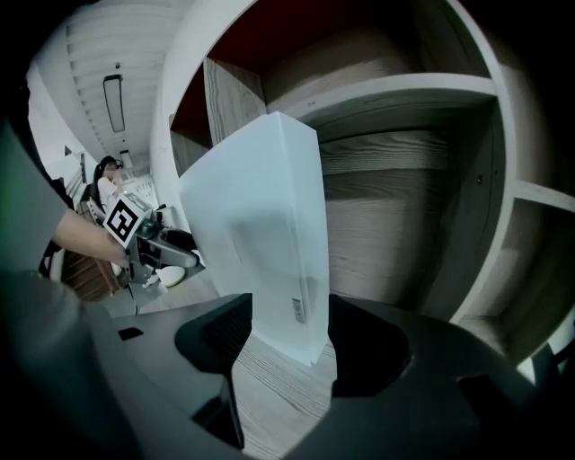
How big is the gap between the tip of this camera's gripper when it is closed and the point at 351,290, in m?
0.26

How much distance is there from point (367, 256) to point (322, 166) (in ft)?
0.62

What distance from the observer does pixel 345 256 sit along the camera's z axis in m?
0.27

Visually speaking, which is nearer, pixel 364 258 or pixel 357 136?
pixel 357 136

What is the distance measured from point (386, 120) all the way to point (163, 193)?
2430 millimetres

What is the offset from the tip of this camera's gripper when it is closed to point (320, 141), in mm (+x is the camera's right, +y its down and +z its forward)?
(59, -192, 85)

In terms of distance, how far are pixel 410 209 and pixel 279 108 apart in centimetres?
30.8

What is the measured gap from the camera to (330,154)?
7.82 inches

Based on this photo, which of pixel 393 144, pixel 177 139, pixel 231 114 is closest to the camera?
pixel 393 144

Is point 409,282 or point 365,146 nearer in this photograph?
point 365,146

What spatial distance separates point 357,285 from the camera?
278 millimetres

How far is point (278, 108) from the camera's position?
0.23 metres

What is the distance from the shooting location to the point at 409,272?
200 millimetres

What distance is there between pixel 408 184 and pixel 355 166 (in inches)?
3.41

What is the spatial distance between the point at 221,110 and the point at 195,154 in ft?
1.04

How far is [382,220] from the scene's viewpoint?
0.673ft

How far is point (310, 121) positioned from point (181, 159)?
46.8 centimetres

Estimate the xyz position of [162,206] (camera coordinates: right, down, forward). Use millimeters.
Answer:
(-1712, -314, 1461)

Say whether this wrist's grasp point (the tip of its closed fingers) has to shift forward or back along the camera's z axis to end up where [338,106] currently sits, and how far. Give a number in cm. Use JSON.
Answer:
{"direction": "back", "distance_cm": 2.5}

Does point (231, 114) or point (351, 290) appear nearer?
point (231, 114)

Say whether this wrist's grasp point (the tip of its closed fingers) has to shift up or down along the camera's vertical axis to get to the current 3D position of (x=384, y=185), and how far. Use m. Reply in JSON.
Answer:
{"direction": "up", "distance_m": 0.122}

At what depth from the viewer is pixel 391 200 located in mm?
185

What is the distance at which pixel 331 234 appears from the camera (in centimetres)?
27.6

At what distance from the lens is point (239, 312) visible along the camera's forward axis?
0.08m

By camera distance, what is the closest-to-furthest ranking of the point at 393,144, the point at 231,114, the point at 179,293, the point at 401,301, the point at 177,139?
the point at 393,144 → the point at 231,114 → the point at 401,301 → the point at 177,139 → the point at 179,293

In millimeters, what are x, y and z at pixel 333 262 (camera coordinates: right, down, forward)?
(105, 77, 297)

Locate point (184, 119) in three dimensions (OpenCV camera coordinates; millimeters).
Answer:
(-314, -336, 287)
